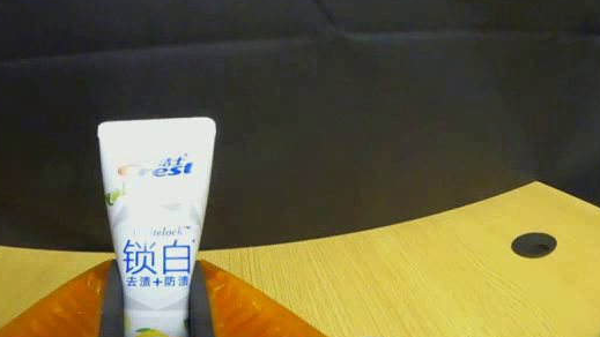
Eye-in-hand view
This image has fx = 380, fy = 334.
Input: Point 449,90 to the toothpaste tube seen at 156,214, how far?
Output: around 13.3 inches
Input: Please tell me the depth of point 331,309 as seen from the camera.
Output: around 12.0 inches
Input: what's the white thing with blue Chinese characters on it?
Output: a tube of toothpaste
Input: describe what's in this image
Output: A gripper with orange fingers holds a white Crest toothpaste tube upright over a light wood table with a dark backdrop behind it.
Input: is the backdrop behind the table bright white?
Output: No, the backdrop is black.
